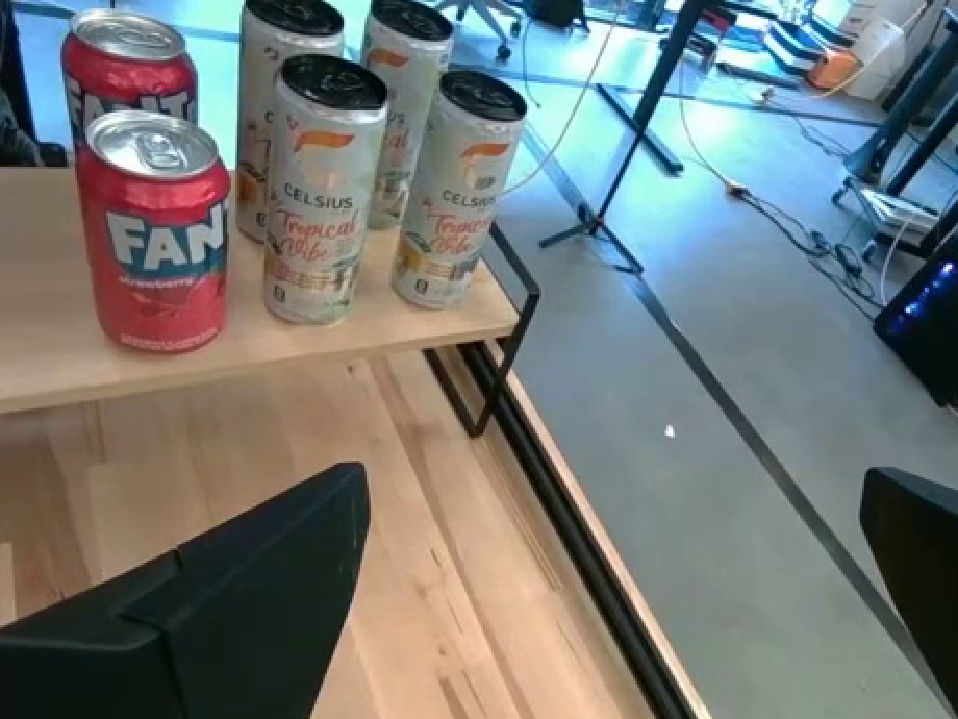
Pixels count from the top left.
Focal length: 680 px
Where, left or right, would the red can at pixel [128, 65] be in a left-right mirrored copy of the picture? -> Right.
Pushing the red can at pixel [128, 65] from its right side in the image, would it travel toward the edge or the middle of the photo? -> The edge.
